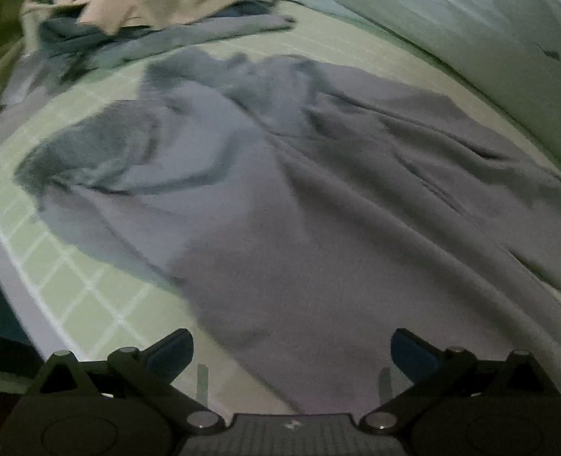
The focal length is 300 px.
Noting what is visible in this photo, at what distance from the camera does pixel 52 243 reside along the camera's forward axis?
0.192 metres

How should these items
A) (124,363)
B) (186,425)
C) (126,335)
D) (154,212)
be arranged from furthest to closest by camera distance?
1. (154,212)
2. (126,335)
3. (124,363)
4. (186,425)

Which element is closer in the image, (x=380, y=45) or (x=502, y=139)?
(x=502, y=139)

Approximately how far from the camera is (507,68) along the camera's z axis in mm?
299

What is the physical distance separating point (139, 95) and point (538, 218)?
450mm

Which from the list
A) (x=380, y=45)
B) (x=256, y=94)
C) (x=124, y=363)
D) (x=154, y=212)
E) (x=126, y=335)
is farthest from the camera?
(x=380, y=45)

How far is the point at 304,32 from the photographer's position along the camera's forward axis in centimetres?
40.4

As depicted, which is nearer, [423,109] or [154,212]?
[154,212]

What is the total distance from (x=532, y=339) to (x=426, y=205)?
13.8 cm

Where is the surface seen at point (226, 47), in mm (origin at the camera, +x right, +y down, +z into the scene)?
(-76, -249, 355)

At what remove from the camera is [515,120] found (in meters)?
0.352

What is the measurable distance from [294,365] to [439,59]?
51.0cm

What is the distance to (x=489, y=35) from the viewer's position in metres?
0.284

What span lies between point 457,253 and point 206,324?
0.184m

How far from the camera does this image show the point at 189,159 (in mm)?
222

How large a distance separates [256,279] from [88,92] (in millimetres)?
335

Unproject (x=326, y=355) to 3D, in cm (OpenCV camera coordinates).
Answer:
(2.6, 7.2, 15.8)

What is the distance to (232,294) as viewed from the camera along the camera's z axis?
17.3cm

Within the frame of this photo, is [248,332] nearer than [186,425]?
No

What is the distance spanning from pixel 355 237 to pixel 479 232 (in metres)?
0.107

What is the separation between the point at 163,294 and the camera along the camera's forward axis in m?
0.177

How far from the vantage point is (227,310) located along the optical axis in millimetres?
168

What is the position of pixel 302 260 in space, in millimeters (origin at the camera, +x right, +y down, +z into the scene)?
(14, 20, 188)
